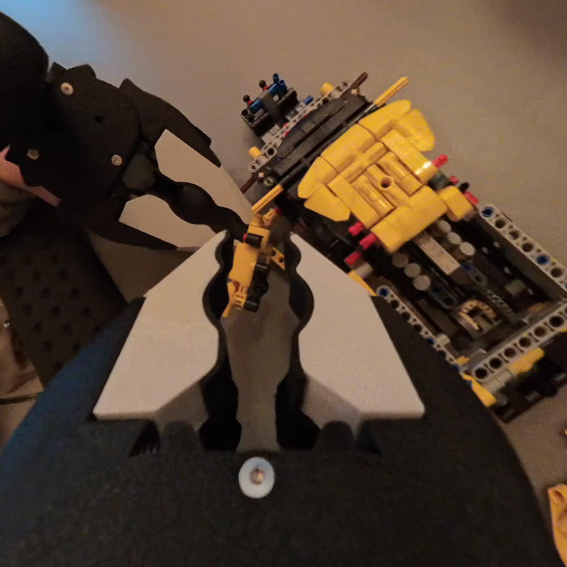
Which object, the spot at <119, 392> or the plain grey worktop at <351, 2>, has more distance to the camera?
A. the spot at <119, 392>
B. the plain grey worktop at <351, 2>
B. the plain grey worktop at <351, 2>
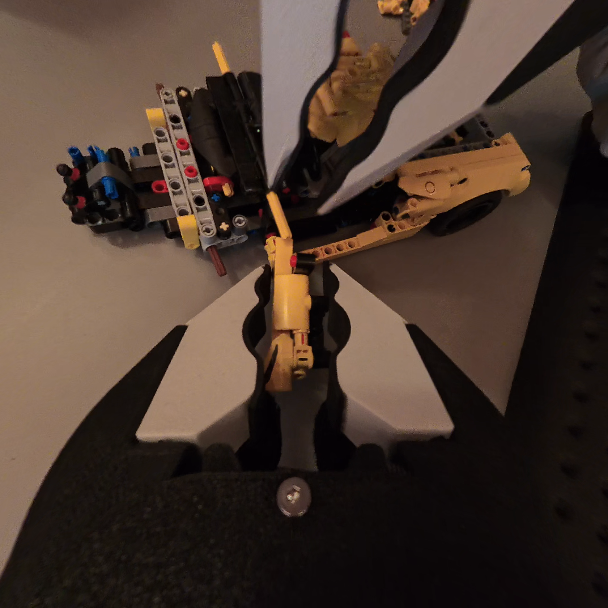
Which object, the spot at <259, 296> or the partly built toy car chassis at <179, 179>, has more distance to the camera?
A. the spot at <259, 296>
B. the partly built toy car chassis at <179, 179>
B. the partly built toy car chassis at <179, 179>
